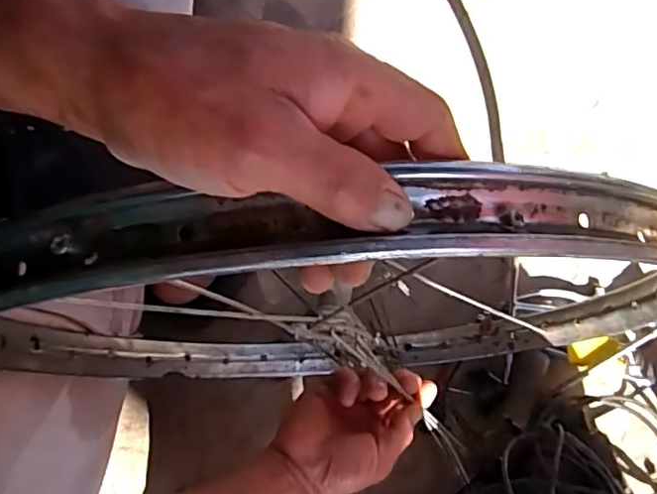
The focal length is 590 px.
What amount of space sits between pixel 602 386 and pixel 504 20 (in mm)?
510

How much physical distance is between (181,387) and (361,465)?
342 millimetres

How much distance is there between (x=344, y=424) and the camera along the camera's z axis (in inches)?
19.57

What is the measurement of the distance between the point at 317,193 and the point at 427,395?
357 millimetres

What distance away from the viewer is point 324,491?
454 mm

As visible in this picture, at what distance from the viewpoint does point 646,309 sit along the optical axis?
46.7 centimetres

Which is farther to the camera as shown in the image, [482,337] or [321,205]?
[482,337]

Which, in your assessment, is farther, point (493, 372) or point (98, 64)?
point (493, 372)

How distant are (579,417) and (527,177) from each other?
493 millimetres

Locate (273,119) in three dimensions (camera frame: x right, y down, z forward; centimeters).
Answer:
(-1.6, -4.1, 19.1)

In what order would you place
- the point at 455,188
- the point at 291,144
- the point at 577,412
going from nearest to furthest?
the point at 291,144 → the point at 455,188 → the point at 577,412

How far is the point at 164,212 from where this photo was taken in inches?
9.45

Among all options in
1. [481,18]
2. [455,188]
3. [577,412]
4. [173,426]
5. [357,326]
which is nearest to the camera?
[455,188]

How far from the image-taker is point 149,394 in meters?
0.738

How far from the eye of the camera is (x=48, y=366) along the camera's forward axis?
0.510m

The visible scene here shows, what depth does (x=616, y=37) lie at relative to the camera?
756mm

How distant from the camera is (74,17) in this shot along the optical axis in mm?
202

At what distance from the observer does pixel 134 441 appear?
2.382 ft

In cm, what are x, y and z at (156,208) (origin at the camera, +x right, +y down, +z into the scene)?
(-6.5, -1.5, 24.0)

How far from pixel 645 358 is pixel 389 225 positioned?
23.41 inches

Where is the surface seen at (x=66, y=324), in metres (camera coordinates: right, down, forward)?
(-0.217, 0.065, 0.542)

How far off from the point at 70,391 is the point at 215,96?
0.466m

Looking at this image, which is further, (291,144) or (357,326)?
(357,326)
